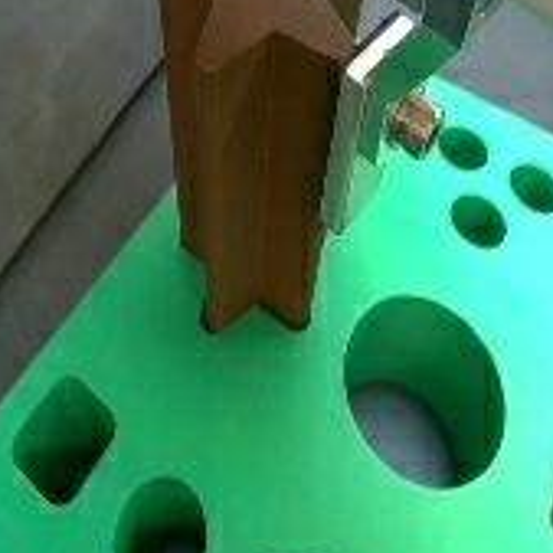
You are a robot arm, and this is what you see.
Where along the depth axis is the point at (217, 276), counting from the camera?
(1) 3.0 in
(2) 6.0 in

2

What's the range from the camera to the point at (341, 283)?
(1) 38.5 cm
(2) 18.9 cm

2

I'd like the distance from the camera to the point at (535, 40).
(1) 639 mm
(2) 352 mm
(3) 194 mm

2

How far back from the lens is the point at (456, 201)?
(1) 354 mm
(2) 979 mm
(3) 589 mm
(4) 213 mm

4

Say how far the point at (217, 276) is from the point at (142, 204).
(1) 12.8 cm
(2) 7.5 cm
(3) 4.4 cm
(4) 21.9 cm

1

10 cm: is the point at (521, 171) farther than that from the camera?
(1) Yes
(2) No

1

